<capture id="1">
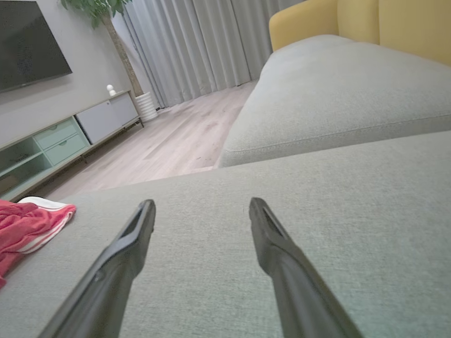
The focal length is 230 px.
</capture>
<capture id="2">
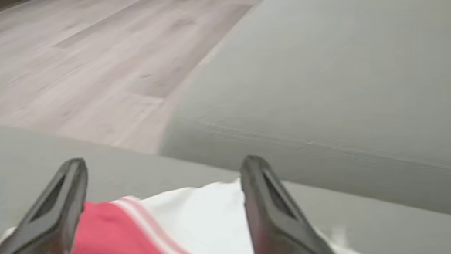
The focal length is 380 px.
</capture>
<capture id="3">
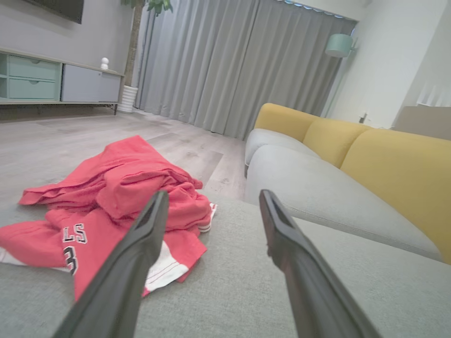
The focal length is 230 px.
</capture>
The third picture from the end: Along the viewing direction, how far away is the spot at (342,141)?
around 47 centimetres
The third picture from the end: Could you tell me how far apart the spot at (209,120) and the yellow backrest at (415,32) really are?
around 157 centimetres
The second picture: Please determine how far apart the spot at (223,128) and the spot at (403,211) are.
around 22 centimetres
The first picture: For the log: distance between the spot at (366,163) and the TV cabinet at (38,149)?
around 223 centimetres
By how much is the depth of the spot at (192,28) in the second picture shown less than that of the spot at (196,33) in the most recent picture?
158 centimetres
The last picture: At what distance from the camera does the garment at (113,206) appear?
around 23 centimetres
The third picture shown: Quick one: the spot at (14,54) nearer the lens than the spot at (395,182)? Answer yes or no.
no
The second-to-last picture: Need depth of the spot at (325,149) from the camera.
around 45 centimetres
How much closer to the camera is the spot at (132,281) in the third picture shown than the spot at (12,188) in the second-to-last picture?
23 centimetres
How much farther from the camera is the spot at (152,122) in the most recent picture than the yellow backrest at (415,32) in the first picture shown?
213 centimetres
